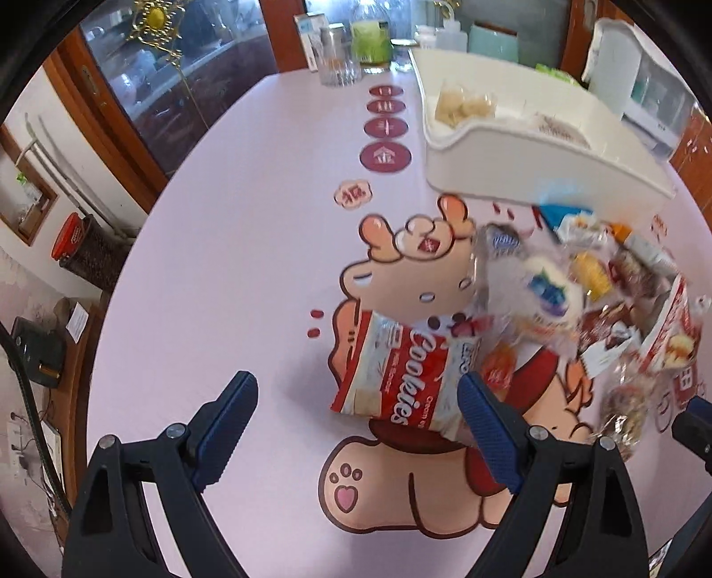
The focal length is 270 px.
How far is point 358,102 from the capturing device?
1.086ft

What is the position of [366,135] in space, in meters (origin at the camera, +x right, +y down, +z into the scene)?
(0.015, -0.198, 0.284)

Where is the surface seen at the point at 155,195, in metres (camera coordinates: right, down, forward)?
(-0.834, -0.443, 0.860)

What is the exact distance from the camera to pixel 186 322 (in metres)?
0.21

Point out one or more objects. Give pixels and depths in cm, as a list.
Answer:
- white tray (525, 150): 15.9 cm

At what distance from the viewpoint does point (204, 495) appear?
14.4cm

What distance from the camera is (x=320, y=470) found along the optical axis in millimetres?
150

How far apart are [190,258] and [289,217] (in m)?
0.11

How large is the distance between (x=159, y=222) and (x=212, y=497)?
0.31 meters

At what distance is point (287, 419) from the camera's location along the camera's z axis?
16.6 centimetres

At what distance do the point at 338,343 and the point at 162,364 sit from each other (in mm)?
159

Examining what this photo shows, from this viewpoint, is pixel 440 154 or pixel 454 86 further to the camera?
pixel 454 86

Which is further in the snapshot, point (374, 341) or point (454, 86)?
point (454, 86)

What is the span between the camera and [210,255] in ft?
0.76

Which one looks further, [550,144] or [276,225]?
[276,225]

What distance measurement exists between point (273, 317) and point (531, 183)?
0.25 meters

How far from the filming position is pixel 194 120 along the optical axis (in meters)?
0.63

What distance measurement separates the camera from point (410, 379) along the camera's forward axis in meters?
0.15
